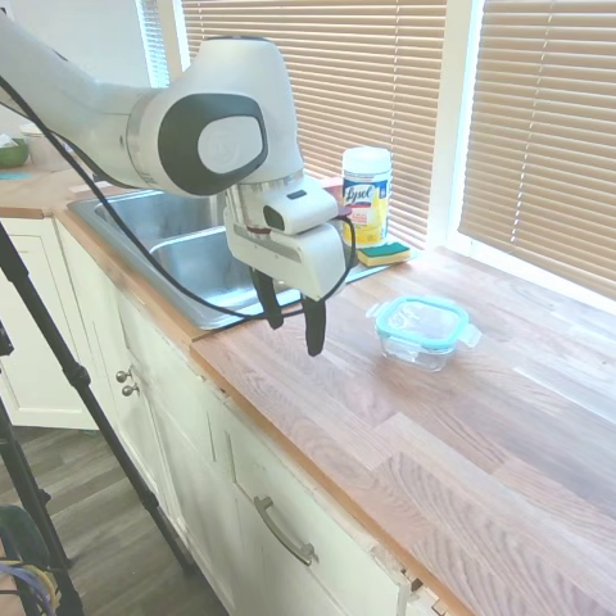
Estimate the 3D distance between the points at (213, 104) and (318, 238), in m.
0.157
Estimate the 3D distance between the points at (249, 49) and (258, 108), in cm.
5.4
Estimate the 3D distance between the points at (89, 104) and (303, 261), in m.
0.243
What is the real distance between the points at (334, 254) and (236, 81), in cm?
18.4
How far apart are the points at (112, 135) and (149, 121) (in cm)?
5.7
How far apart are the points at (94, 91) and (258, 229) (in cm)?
19.7
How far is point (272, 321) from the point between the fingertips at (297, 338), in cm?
4.3
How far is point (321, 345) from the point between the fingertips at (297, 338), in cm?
4.9
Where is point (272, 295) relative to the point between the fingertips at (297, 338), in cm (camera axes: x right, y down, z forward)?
-3.2, -5.5, 0.2
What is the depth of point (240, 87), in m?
0.457
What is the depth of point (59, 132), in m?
0.458
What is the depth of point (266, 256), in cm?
59.2
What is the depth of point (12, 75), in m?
0.402
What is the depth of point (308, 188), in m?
0.534
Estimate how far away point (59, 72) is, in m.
0.434
